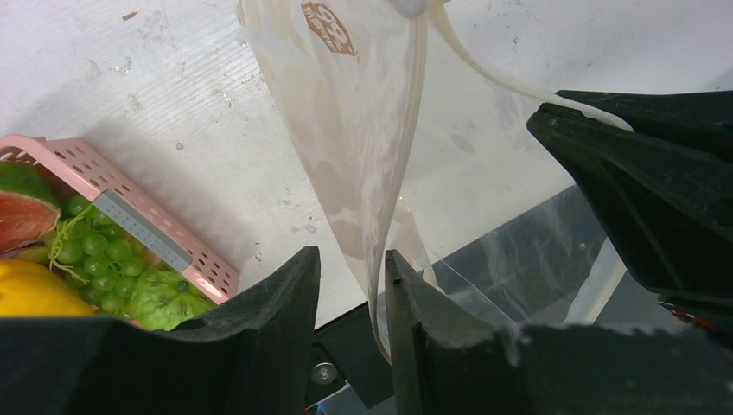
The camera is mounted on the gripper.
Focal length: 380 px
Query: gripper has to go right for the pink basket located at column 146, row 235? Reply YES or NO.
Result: NO
